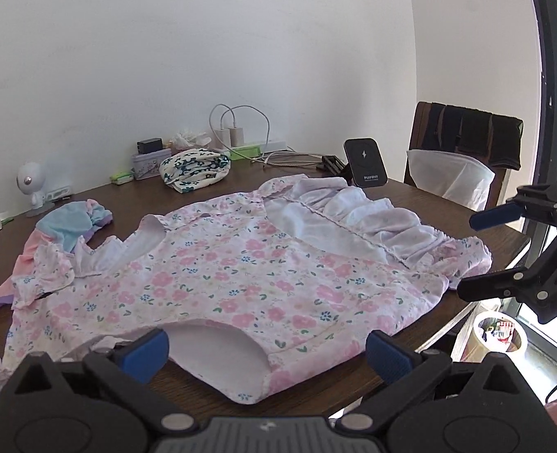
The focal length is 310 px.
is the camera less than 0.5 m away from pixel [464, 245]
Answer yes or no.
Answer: Yes.
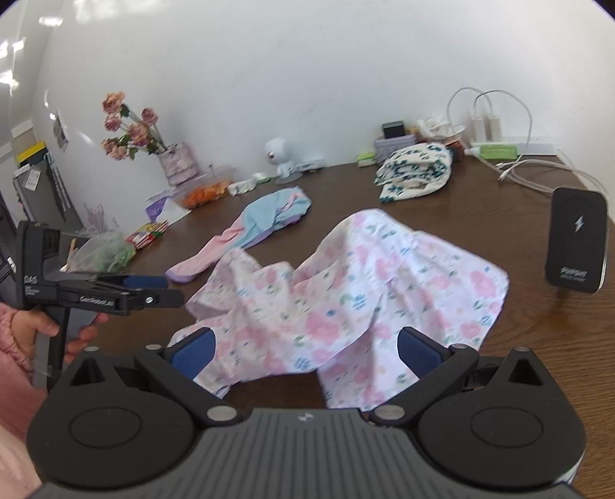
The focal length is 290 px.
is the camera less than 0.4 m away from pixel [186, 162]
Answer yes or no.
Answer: No.
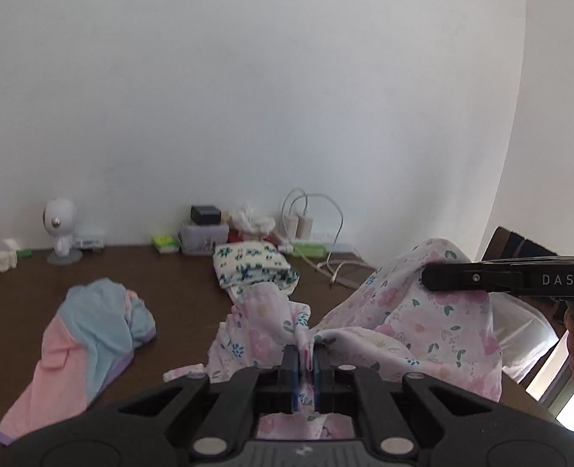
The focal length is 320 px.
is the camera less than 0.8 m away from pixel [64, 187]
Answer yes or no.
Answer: Yes.
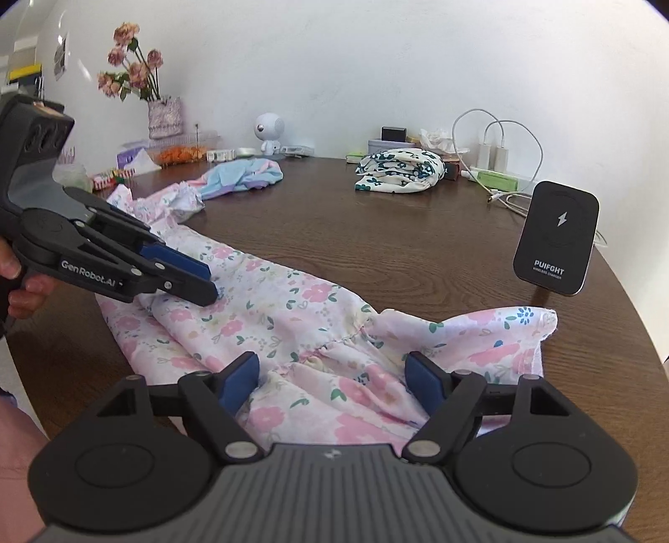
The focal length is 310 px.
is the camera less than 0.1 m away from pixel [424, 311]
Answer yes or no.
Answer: No.
